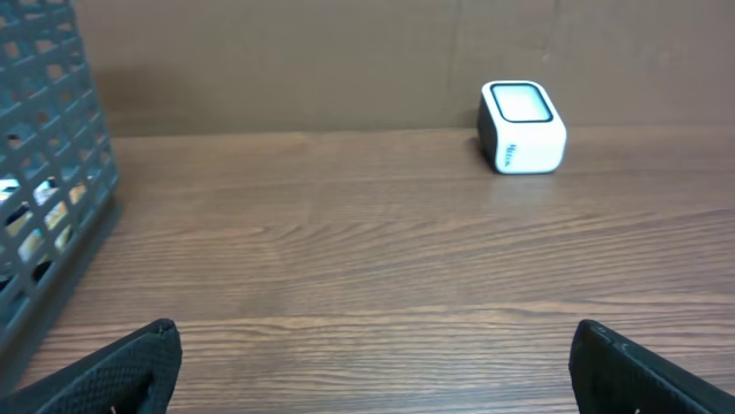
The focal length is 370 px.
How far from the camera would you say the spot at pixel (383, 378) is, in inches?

10.3 in

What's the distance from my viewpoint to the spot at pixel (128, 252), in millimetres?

370 mm

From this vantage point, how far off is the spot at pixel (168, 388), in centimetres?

7.7 cm

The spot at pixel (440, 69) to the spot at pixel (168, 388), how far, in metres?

0.589 m

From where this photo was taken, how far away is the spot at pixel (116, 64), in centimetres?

56.8 cm

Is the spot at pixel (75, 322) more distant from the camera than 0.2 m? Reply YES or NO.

YES

